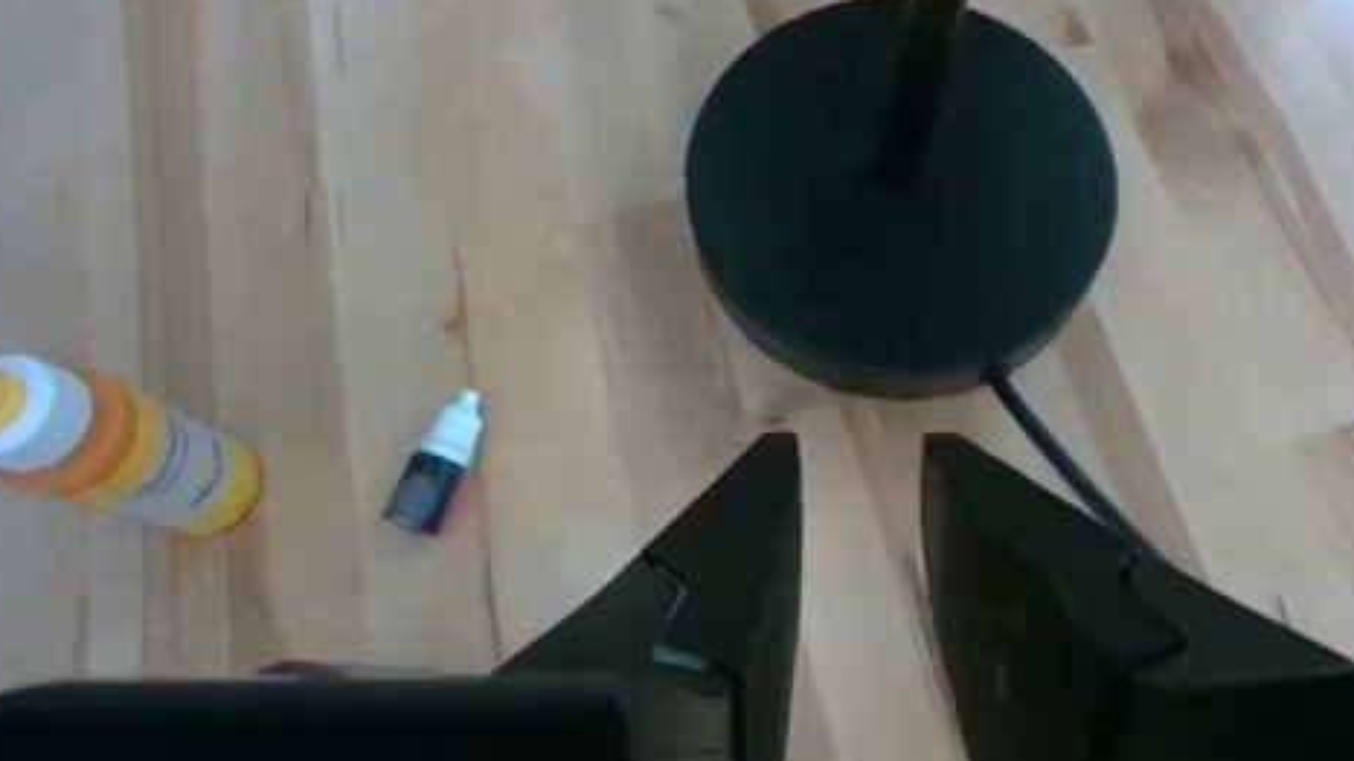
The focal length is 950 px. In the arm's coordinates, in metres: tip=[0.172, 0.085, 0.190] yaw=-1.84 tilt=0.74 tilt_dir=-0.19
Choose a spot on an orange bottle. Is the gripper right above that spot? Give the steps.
Orange bottle: at (100, 445)
Where the gripper would land: (868, 618)
Offset right in the picture: about -0.202 m
Offset up in the picture: about 0.036 m
Picture right, in the arm's axes = (cos(yaw), sin(yaw)) = (cos(-1.84), sin(-1.84)) = (-0.266, -0.964)
Picture up, in the arm's axes = (-sin(yaw), cos(yaw)) = (0.964, -0.266)
Move = offset right * picture right + offset up * picture up = -0.202 * (-0.266, -0.964) + 0.036 * (0.964, -0.266) = (0.088, 0.185) m
Target = tip + move = (0.172, 0.085) + (0.088, 0.185) = (0.260, 0.270) m
Length of the move = sqrt(0.088^2 + 0.185^2) = 0.205 m
Lined up (within 0.02 m)? 0.205 >= 0.02, so no
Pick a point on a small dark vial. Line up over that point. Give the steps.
Small dark vial: at (437, 466)
Where the gripper would land: (868, 618)
Offset right in the picture: about -0.137 m
Offset up in the picture: about 0.044 m
Picture right, in the arm's axes = (cos(yaw), sin(yaw)) = (cos(-1.84), sin(-1.84)) = (-0.266, -0.964)
Picture up, in the arm's axes = (-sin(yaw), cos(yaw)) = (0.964, -0.266)
Move = offset right * picture right + offset up * picture up = -0.137 * (-0.266, -0.964) + 0.044 * (0.964, -0.266) = (0.079, 0.120) m
Target = tip + move = (0.172, 0.085) + (0.079, 0.120) = (0.251, 0.205) m
Length of the move = sqrt(0.079^2 + 0.120^2) = 0.144 m
Already lined up (within 0.02 m)? 0.144 >= 0.02, so no
